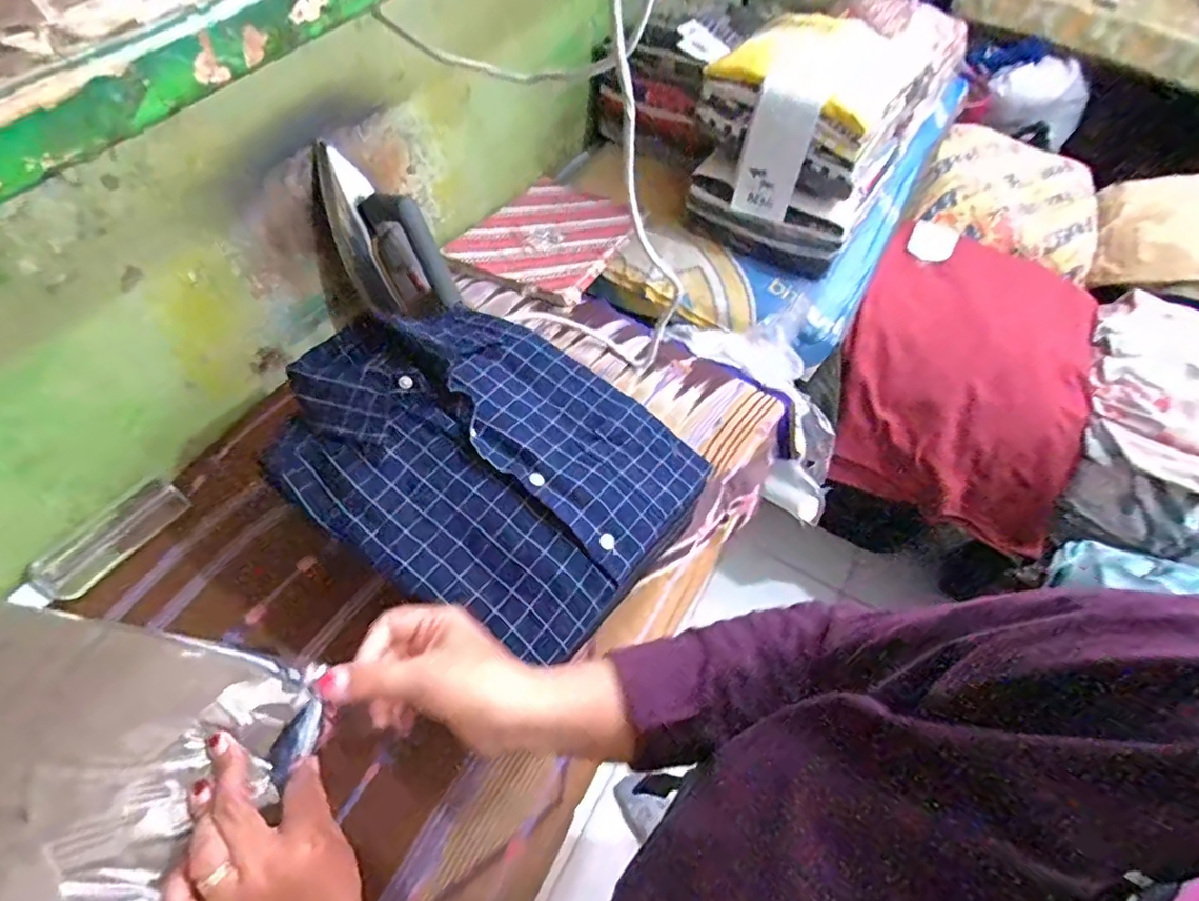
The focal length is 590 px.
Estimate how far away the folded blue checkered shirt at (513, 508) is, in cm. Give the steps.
Edge pixels: (311, 348), (625, 597)
Physical size ≈ 35.0 cm
Apparent size = √((625 - 311)² + (597 - 348)²) = 401 px
Depth = focal length · physical size / apparent size = 590 · 35.0 / 401 = 51.5 cm
